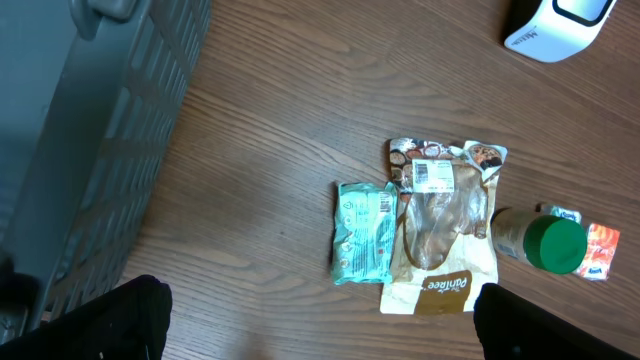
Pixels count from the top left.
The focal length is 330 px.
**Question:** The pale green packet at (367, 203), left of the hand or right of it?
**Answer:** Right.

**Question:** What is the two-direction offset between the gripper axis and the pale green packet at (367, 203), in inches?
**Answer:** Right 2.1 inches / down 4.7 inches.

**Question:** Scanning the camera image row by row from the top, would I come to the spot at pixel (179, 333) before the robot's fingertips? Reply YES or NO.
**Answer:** NO.

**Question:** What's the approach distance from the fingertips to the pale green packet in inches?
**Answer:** Approx. 10.3 inches.

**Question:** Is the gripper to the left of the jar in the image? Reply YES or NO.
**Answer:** YES.

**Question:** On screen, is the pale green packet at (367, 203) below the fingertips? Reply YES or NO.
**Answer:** NO.

